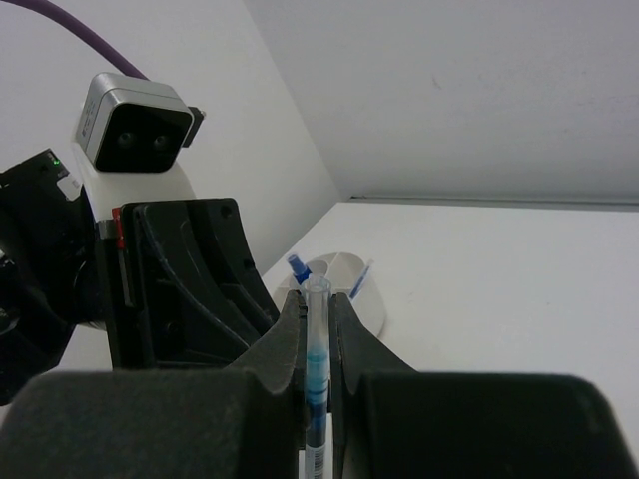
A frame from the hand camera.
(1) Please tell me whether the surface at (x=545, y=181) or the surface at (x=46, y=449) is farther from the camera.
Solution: surface at (x=545, y=181)
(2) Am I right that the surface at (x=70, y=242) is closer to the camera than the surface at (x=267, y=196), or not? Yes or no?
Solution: Yes.
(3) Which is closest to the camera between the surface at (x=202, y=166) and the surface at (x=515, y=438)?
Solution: surface at (x=515, y=438)
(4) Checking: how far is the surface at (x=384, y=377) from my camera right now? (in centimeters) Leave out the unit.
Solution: 3.6
